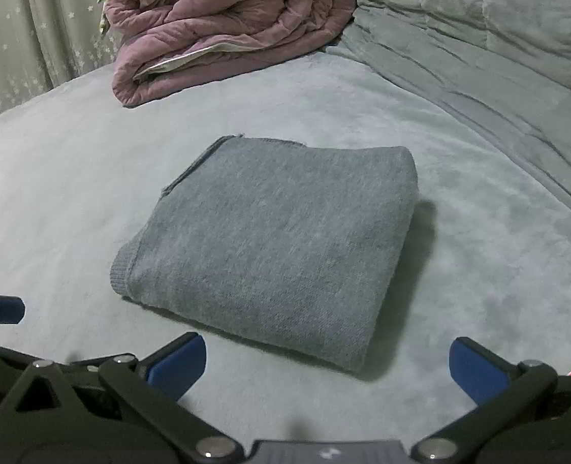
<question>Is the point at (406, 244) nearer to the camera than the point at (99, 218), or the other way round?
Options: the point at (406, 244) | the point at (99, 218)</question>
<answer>the point at (406, 244)</answer>
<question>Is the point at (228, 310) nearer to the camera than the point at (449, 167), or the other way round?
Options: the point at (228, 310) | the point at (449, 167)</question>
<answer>the point at (228, 310)</answer>
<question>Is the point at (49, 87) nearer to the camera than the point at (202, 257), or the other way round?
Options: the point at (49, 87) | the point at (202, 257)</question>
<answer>the point at (202, 257)</answer>
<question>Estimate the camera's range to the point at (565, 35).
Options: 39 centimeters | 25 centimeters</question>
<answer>25 centimeters</answer>
